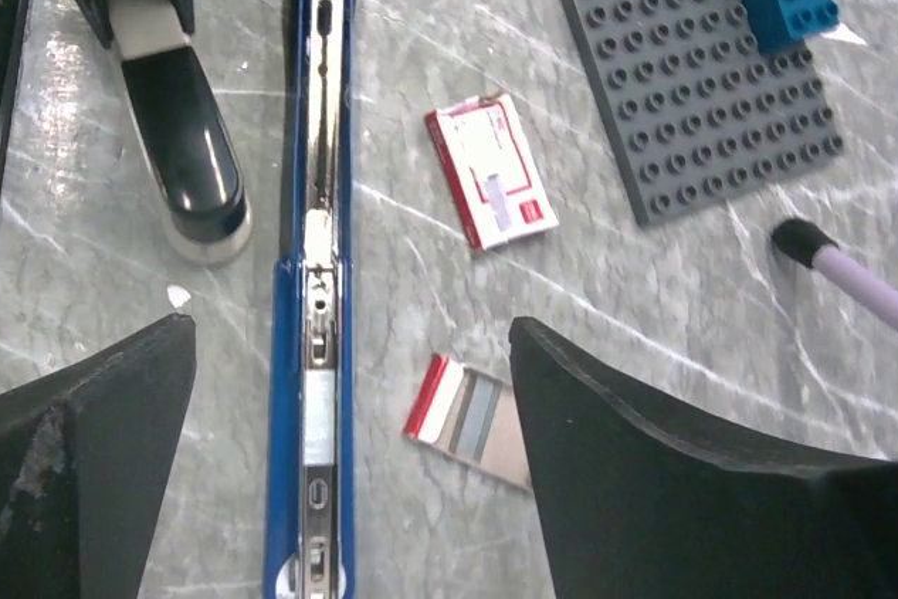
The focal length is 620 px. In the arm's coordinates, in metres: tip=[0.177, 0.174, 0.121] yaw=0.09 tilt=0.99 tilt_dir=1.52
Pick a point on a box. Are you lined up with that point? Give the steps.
Box: at (480, 144)
Where the gripper would land if it went straight down: (307, 329)
Offset right in the picture ~ 0.078 m
Offset up in the picture ~ 0.082 m
Picture right, in the arm's axes = (cos(yaw), sin(yaw)) = (cos(0.09), sin(0.09)) = (0.996, 0.090)
Picture up, in the arm's axes = (-sin(yaw), cos(yaw)) = (-0.090, 0.996)
Move = offset right * picture right + offset up * picture up = 0.078 * (0.996, 0.090) + 0.082 * (-0.090, 0.996) = (0.070, 0.089) m
Goal = tip + move = (0.177, 0.174) + (0.070, 0.089) = (0.247, 0.263) m
Length of the move = sqrt(0.070**2 + 0.089**2) = 0.113 m
Lined up (within 0.02 m)? 0.113 >= 0.02, so no
